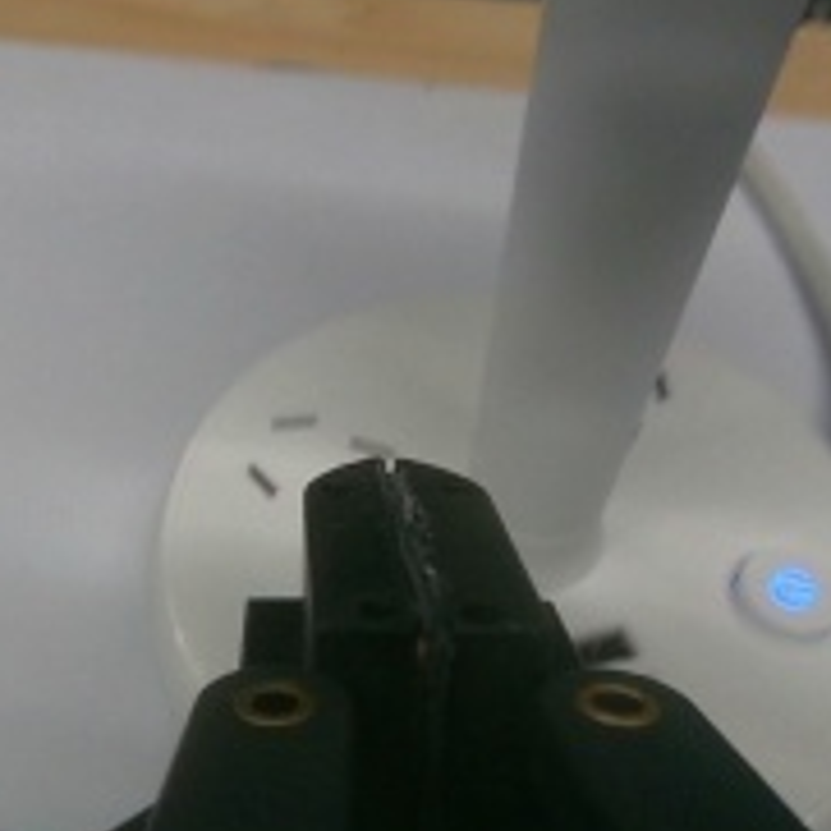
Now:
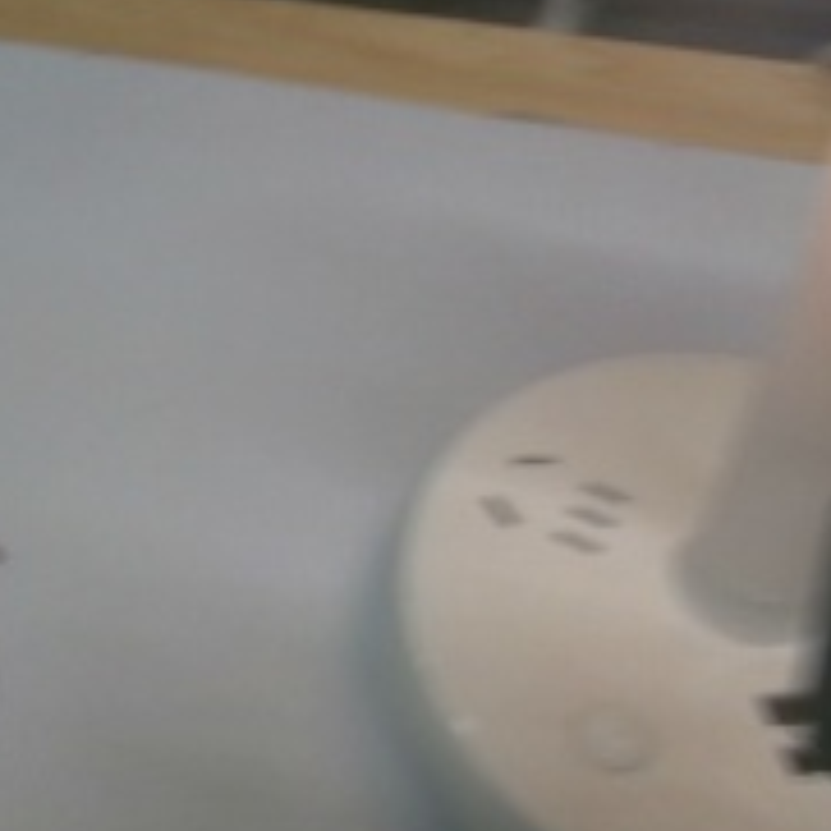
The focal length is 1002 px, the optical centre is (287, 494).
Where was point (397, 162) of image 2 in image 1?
[150, 120]
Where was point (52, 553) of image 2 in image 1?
out of view
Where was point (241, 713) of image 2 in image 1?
[5, 733]
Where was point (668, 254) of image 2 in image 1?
[433, 197]
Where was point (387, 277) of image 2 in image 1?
[146, 241]
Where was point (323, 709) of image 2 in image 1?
[97, 715]
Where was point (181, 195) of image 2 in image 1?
out of view
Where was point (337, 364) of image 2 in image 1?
[95, 338]
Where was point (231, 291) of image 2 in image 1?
out of view
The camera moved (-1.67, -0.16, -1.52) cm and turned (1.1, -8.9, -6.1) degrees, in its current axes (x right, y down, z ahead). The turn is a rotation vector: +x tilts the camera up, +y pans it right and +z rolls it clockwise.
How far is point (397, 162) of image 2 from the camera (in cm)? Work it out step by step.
Same point in image 1: (150, 120)
Lens distortion: small
Corrected for the turn = (150, 120) rotated by (-1.1, 8.9, 6.1) degrees = (345, 140)
Parallax in x = 345 - 397 = -52 px
Pixels from centre = 345 - 287 = 58 px
Depth = (focal length × move right - pixels from centre × move ahead) / parallax = (1002 × (-1.67) - 58 × (-1.52)) / (-52) = (-1673.34 - (-88.16)) / (-52) = -1585.18 / (-52) = 30.5 cm
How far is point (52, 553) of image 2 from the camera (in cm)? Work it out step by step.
Same point in image 1: out of view, so can't triangulate
Estimated depth ≈ 21.7 cm
